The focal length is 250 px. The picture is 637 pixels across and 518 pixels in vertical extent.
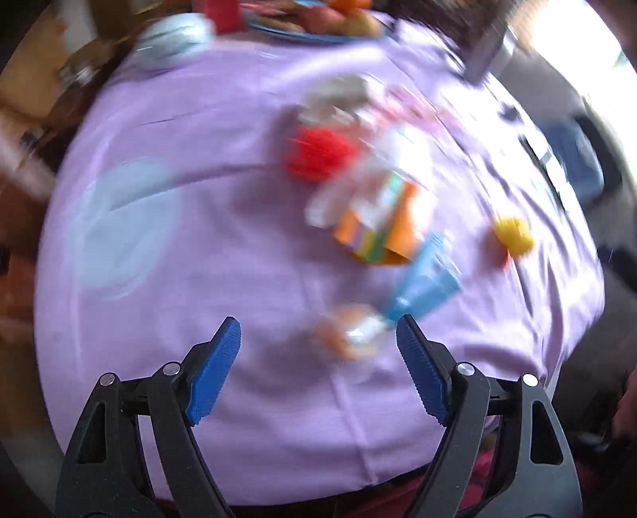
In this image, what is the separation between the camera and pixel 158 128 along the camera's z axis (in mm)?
227

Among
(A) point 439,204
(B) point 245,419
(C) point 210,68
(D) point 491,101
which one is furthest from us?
(D) point 491,101

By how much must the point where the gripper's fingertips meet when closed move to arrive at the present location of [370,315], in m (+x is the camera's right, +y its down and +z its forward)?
(0.036, 0.007, 0.034)

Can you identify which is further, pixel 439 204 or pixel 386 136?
pixel 439 204

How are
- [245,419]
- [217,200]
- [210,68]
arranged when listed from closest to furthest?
[245,419]
[217,200]
[210,68]

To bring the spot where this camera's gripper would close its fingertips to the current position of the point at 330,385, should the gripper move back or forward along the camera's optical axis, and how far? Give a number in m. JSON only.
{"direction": "forward", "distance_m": 0.038}

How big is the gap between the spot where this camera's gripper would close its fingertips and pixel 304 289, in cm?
6.2

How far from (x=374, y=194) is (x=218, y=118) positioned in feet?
0.661

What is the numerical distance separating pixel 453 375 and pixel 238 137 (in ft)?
0.883

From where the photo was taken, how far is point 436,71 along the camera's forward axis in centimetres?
36.2

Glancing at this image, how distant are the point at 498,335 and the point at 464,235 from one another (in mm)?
114

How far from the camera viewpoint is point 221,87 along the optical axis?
260mm

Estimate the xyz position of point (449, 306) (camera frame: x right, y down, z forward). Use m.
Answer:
(0.121, 0.048, 0.201)

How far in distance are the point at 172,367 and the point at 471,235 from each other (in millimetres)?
279

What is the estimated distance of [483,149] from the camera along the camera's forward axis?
0.941 feet

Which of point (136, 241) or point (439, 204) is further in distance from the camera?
point (439, 204)

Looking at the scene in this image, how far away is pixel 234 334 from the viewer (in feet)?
0.350

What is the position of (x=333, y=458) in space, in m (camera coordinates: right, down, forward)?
(0.011, 0.160, 0.144)

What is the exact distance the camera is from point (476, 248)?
0.226 meters

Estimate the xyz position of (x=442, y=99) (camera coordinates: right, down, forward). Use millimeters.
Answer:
(212, -266, 317)

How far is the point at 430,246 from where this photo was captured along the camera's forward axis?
17.0cm

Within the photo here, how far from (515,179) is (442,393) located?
1.254ft

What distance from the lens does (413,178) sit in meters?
0.185

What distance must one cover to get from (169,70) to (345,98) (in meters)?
0.330

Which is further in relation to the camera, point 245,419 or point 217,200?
point 217,200

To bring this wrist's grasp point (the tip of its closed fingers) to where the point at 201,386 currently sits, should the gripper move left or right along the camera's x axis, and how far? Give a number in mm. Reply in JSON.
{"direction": "left", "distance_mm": 40}

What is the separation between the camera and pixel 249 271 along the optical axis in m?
0.190
